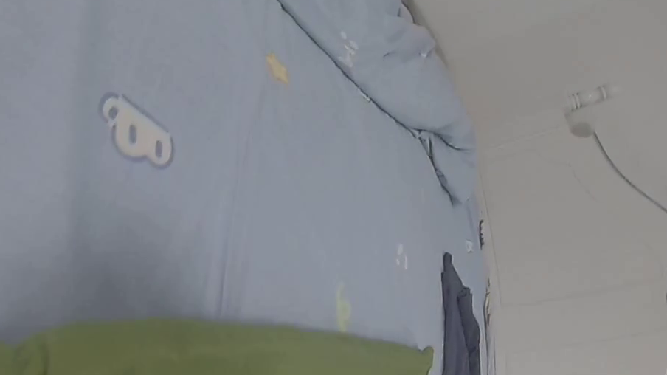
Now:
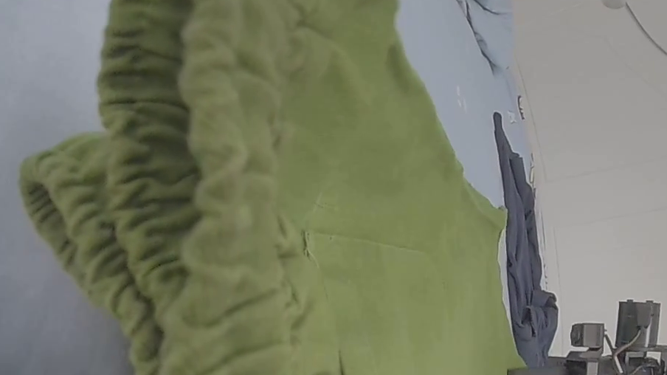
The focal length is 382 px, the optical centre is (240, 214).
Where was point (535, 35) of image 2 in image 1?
[502, 160]
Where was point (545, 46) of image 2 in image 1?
[511, 172]
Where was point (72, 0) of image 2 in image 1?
out of view
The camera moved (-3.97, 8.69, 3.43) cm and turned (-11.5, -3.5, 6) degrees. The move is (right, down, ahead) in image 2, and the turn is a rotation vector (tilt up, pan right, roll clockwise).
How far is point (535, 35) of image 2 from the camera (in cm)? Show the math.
Same point in image 1: (502, 160)
Lens distortion: too large to triangulate
Depth by eye ≈ 97.3 cm
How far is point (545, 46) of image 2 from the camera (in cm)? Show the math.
Same point in image 1: (511, 172)
Lens distortion: too large to triangulate
Depth by eye ≈ 94.2 cm
